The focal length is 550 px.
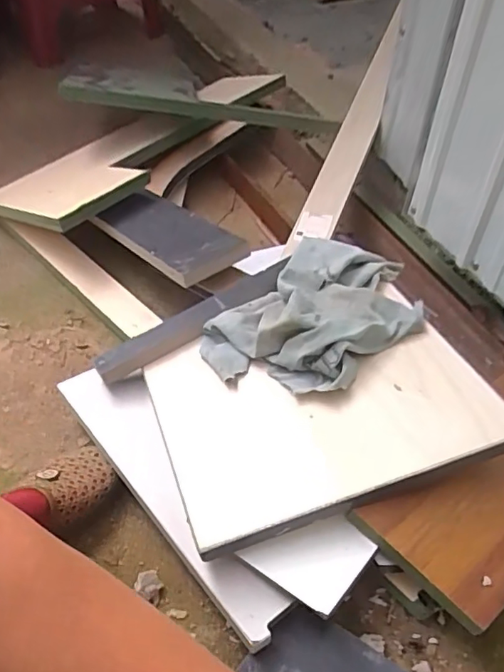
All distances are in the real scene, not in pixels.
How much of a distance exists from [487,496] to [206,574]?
0.813 feet

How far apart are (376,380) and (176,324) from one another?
0.750ft

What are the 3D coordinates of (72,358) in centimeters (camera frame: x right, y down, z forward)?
(-23.3, 3.4, 70.3)

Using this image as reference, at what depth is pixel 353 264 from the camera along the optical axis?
65.6 cm

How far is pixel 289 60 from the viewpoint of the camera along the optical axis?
4.531ft

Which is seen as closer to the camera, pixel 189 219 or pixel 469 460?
pixel 469 460

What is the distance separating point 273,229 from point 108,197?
265mm

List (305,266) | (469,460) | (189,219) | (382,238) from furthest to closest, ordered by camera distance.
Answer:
(382,238) → (189,219) → (305,266) → (469,460)

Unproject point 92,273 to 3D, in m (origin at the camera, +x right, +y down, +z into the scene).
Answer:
(-0.234, -0.082, 0.820)

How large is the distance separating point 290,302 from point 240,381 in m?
0.091

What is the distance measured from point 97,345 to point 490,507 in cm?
49.8

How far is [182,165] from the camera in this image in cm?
100.0

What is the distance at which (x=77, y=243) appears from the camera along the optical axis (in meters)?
0.854

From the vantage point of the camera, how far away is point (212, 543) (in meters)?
0.407

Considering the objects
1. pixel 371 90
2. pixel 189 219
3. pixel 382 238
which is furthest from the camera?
pixel 371 90

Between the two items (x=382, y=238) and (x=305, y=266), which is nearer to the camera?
(x=305, y=266)

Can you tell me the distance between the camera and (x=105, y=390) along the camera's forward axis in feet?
1.958

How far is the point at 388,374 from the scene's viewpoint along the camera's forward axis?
1.751 ft

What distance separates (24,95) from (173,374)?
1.020m

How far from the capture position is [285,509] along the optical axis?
421 millimetres

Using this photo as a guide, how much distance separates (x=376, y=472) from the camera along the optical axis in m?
0.436

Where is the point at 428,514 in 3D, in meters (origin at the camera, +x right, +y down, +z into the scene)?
(0.146, 0.150, 0.445)

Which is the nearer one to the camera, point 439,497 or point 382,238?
point 439,497
